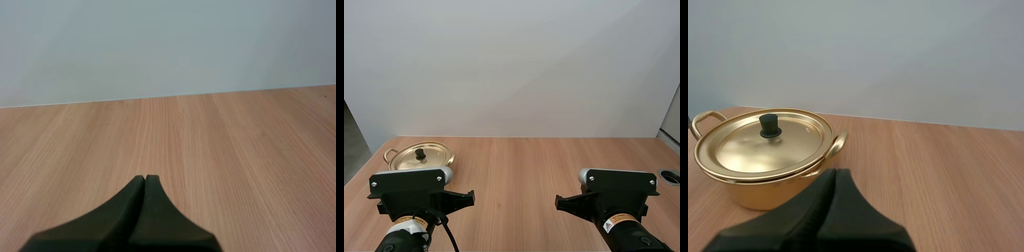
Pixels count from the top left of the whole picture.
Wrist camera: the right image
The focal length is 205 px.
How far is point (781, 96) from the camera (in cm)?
49.2
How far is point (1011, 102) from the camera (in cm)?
46.4
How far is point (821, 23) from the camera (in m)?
0.40
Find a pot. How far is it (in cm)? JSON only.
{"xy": [757, 183], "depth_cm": 21.6}
